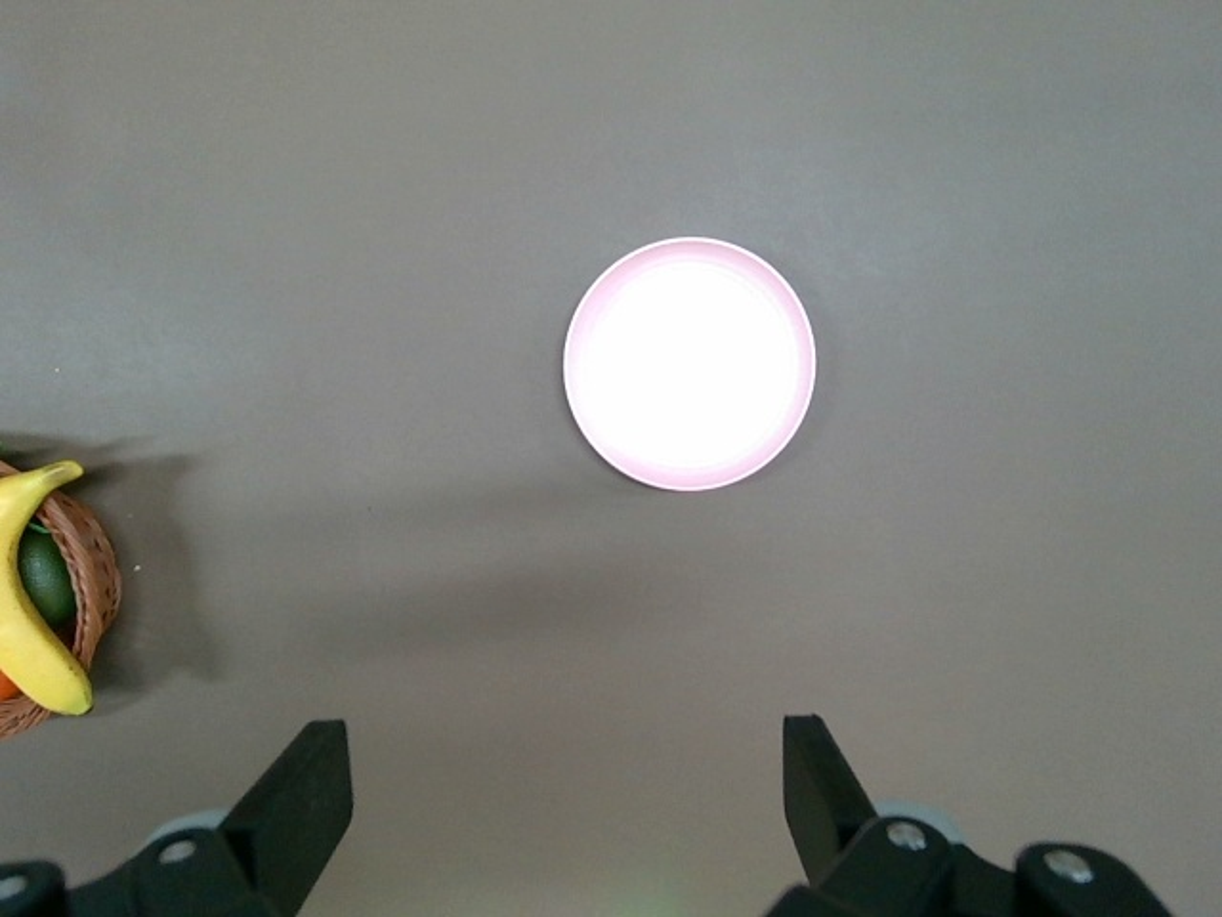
Give a pixel on the banana, and its distance along the optical axis in centimetres. Answer: (x=16, y=598), 53.7 cm
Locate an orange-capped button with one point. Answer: Not in frame
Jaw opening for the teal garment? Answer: No teal garment in this image
Find a pink plate and give the pixel. Answer: (x=690, y=363)
